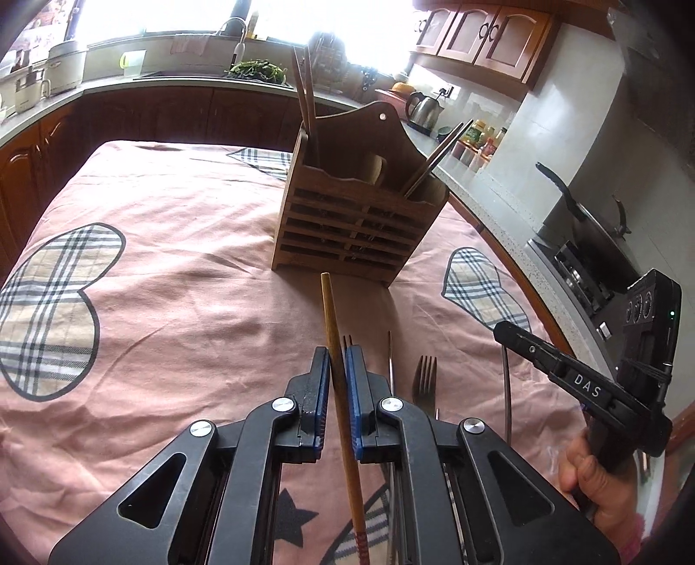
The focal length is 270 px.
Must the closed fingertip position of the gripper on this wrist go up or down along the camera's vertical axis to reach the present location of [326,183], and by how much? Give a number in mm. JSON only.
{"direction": "up", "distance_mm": 119}

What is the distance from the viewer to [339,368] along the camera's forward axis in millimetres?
116

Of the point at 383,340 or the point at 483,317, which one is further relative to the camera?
the point at 483,317

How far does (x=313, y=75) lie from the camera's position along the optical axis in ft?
3.91

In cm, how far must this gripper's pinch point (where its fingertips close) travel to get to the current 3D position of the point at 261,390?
8.5

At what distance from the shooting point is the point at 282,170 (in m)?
0.43

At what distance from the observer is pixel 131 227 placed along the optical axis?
233mm

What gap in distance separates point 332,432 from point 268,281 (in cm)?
15.2

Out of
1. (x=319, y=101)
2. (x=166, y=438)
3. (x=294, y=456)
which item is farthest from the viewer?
(x=319, y=101)

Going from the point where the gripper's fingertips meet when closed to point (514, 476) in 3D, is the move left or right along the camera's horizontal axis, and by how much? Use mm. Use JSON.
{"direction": "right", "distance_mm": 45}

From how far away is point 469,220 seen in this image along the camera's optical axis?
61.6 centimetres

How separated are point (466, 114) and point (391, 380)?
1.54m

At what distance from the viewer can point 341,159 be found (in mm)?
247

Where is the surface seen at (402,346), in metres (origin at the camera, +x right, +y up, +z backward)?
(0.068, -0.061, -0.258)

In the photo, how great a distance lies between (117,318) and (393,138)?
306mm

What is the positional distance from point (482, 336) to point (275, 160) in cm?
45.4

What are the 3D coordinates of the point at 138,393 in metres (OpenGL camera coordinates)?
(-0.136, -0.076, -0.139)

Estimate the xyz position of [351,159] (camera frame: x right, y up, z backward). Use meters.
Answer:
(0.017, 0.127, -0.249)

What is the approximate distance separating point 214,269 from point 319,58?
1.54 meters

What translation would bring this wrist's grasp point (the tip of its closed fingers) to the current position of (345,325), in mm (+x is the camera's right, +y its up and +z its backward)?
(10, -3, -121)

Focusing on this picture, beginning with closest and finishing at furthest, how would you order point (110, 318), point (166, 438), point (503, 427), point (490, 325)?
point (166, 438) < point (110, 318) < point (503, 427) < point (490, 325)

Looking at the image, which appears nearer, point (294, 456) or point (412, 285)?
point (294, 456)

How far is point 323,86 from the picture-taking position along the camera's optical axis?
1266 millimetres

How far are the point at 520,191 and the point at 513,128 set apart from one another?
0.26m

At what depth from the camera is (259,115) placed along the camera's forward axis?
1.02 metres

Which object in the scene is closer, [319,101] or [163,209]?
[163,209]

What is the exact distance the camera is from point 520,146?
2.290 feet
